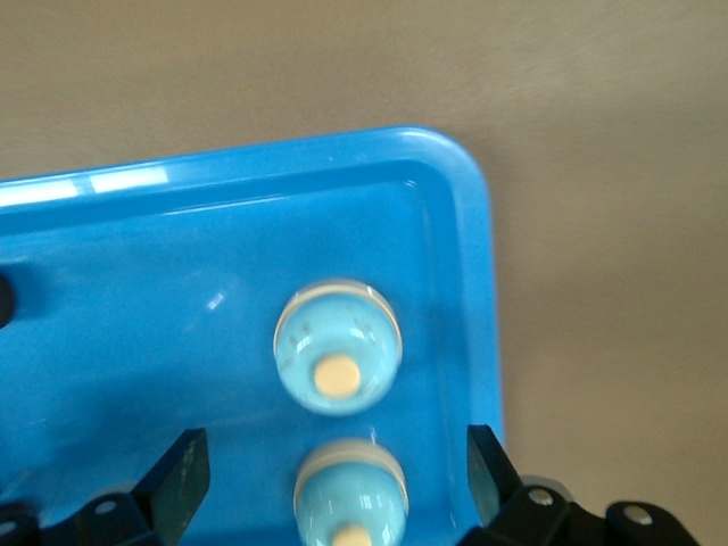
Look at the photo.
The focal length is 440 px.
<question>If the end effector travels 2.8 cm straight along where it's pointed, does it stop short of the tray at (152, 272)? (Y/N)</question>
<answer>Y</answer>
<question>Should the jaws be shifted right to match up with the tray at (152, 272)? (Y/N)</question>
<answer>N</answer>
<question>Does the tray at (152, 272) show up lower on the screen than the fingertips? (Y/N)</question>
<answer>N</answer>
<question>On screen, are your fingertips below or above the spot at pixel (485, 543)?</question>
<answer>above</answer>
